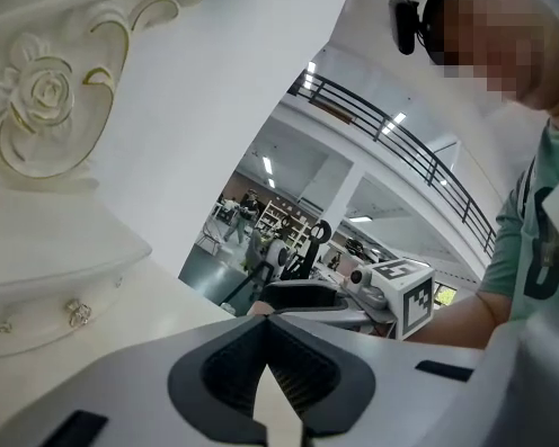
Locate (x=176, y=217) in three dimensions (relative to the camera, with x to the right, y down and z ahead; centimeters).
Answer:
(-29.4, -1.8, 43.9)

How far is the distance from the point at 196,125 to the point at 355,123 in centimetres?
269.2

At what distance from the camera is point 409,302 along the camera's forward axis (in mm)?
143

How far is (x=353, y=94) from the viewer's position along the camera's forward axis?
2.23 meters

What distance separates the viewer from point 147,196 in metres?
0.28

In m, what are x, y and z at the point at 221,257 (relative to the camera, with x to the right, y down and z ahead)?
(-0.835, 0.486, 2.338)

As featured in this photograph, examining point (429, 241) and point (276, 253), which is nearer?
point (276, 253)

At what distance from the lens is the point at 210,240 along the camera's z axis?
8.110ft

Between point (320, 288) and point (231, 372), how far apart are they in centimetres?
16.6

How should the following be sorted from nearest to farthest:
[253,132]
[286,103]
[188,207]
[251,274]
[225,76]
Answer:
[225,76], [188,207], [253,132], [251,274], [286,103]

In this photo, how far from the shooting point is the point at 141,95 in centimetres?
16.0

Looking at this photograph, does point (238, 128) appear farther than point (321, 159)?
No

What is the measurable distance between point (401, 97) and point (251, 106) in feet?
14.52

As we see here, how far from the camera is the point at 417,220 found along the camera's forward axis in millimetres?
2436

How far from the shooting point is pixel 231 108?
1.332 feet

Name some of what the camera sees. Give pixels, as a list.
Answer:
- little drawer (35, 321)

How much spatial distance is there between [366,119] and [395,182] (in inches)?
44.82

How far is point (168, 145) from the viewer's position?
0.27m
